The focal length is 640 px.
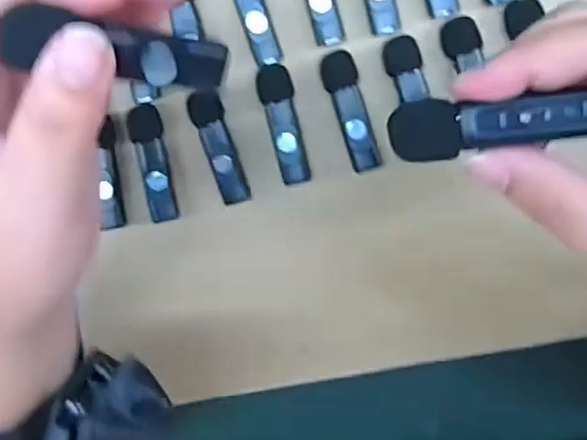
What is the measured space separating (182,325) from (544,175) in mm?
220

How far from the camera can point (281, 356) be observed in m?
0.378

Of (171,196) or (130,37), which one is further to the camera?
(171,196)

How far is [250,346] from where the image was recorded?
0.373 metres

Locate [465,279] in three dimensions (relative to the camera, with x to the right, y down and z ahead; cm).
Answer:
(9.5, 3.2, 38.5)

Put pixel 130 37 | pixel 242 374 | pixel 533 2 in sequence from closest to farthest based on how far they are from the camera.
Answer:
pixel 130 37
pixel 533 2
pixel 242 374

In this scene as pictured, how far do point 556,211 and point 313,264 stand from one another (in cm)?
19.8

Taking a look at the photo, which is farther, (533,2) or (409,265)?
(409,265)

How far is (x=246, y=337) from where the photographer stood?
0.373 meters

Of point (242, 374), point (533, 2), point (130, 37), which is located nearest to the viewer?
point (130, 37)

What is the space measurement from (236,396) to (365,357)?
0.077m

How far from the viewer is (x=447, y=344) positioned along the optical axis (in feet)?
1.264

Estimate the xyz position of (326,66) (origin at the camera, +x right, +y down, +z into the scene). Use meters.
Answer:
(0.017, -0.082, 0.339)

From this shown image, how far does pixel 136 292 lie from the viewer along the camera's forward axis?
0.345 m

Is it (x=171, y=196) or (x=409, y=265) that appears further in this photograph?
(x=409, y=265)

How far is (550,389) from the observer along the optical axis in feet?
1.215

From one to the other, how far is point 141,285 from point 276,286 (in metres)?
0.079

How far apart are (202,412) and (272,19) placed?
220 millimetres

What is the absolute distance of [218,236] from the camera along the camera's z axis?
367 mm

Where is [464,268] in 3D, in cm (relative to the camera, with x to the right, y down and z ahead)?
(9.5, 2.6, 38.5)

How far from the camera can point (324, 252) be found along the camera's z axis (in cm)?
38.7

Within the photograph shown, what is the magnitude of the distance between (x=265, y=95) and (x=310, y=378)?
16.3 centimetres

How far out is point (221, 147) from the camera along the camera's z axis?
343mm
